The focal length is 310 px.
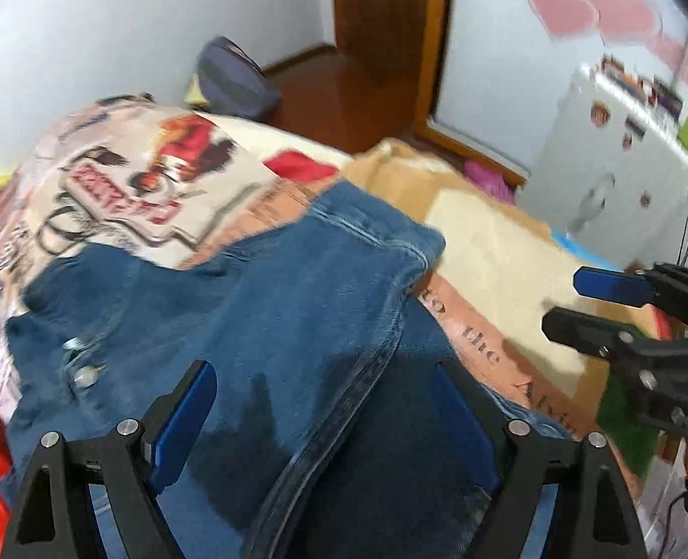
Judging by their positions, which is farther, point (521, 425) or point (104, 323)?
point (104, 323)

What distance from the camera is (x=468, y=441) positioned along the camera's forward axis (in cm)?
7.7

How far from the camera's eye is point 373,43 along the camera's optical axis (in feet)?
4.572

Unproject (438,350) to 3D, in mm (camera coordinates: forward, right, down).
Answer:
(192, 63, 47)

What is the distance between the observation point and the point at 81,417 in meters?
0.160

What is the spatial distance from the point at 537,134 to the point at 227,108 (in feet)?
3.903

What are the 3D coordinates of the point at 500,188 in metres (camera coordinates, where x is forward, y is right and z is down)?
(0.911, 0.537, -0.309)

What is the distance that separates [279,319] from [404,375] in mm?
85

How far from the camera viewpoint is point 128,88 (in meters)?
0.845

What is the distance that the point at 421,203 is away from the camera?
0.861 feet

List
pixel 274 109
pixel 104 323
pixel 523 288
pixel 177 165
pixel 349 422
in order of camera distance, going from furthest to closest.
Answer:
1. pixel 274 109
2. pixel 177 165
3. pixel 523 288
4. pixel 104 323
5. pixel 349 422

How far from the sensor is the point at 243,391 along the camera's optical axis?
6.63 inches

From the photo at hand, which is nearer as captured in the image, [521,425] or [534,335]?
[521,425]

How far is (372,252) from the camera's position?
0.641 feet

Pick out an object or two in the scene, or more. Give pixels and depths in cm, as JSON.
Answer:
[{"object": "blue denim garment", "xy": [242, 310], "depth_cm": 19.7}, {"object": "patterned blanket", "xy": [497, 260], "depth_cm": 23.5}]

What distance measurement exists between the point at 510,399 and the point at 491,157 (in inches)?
39.39

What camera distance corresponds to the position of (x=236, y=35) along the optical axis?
109.3cm

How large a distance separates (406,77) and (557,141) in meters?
1.253
